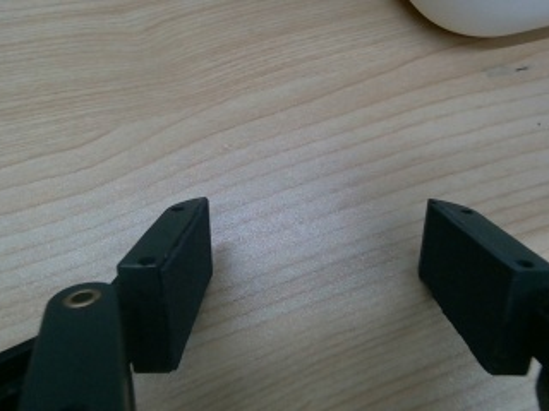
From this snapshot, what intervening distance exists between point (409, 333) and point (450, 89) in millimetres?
91

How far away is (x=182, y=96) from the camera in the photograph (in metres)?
0.137

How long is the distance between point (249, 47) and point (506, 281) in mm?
125

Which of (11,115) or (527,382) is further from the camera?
(11,115)

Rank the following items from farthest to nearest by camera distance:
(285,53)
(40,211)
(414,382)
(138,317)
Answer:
(285,53), (40,211), (414,382), (138,317)

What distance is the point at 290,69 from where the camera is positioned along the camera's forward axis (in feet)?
0.467

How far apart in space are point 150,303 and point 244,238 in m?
0.048

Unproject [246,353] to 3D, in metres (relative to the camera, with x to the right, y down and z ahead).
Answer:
(-0.007, 0.039, 0.097)

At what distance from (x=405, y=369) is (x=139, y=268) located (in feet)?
0.236

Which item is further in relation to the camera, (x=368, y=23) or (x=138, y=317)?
(x=368, y=23)

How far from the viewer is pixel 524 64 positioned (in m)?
0.143

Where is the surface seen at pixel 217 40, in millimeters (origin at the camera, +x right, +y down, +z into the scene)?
(-23, -67, 150)

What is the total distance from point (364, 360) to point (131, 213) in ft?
0.263

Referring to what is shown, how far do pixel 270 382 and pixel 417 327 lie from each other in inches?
1.65

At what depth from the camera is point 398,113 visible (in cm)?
13.2

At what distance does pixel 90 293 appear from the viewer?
0.067 metres

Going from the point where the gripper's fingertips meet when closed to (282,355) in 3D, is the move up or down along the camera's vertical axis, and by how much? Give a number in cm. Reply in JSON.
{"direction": "down", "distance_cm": 3.2}

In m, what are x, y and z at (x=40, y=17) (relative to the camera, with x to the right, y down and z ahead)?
(-0.099, -0.079, 0.158)

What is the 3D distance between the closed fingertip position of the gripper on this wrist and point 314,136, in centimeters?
3.5

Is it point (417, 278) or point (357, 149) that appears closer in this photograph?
point (417, 278)

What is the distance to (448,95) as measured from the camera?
0.136m

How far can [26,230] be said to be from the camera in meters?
0.114

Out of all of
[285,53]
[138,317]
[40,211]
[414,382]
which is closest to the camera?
[138,317]

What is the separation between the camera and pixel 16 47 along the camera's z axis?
0.150 meters

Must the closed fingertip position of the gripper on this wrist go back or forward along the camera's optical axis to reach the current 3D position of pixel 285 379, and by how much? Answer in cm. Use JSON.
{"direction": "back", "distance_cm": 1.9}

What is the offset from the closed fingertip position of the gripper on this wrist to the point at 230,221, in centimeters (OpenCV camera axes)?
(-2.5, -0.3, 0.1)

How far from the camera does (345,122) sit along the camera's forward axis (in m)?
0.131
